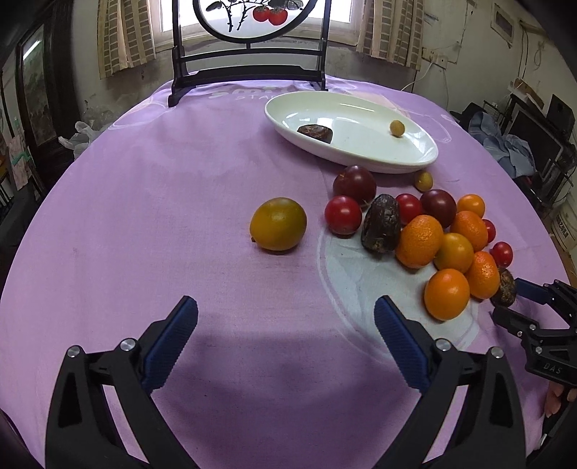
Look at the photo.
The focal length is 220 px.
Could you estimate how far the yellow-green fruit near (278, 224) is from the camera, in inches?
approx. 5.7 inches
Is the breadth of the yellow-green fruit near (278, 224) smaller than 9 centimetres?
yes
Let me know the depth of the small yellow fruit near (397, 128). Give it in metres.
approx. 0.282 metres
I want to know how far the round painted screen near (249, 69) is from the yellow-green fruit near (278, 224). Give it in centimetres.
approx. 47.3 centimetres
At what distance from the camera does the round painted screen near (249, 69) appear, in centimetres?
approx. 40.6 centimetres
